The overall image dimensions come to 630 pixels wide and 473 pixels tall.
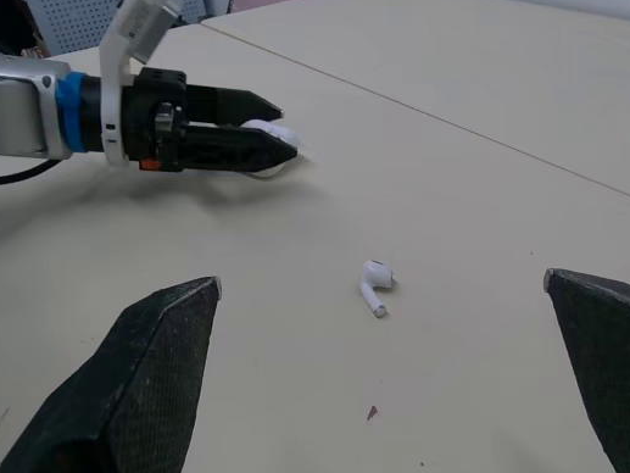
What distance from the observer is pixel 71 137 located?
0.30m

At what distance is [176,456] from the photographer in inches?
3.06

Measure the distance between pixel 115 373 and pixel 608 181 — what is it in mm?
334

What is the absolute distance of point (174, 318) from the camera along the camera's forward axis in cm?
8.1

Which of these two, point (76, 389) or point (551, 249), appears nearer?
point (76, 389)

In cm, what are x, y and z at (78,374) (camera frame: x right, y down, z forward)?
(-3.2, 1.9, 6.6)

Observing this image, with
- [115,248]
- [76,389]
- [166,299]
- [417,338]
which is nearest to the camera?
[76,389]

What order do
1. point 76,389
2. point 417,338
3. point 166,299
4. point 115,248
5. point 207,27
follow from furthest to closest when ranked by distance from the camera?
point 207,27, point 115,248, point 417,338, point 166,299, point 76,389

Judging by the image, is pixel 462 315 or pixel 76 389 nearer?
pixel 76 389

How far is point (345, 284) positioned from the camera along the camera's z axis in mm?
252

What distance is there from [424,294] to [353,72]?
34.6 centimetres

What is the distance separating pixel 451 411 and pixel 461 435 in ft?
0.04

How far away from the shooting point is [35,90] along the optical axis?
291 mm

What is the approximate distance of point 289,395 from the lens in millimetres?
202

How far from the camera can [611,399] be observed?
0.07 metres

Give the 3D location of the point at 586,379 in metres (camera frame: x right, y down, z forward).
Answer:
(0.050, 0.026, 0.083)

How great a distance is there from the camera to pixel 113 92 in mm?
289

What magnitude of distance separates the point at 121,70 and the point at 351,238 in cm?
17.0

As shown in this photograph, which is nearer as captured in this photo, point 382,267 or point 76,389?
point 76,389

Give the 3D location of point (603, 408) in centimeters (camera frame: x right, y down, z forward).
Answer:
(5.0, 3.0, 7.7)

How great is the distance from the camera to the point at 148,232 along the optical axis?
1.011 feet

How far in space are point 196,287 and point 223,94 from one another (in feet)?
0.96

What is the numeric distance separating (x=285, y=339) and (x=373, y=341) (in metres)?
0.04
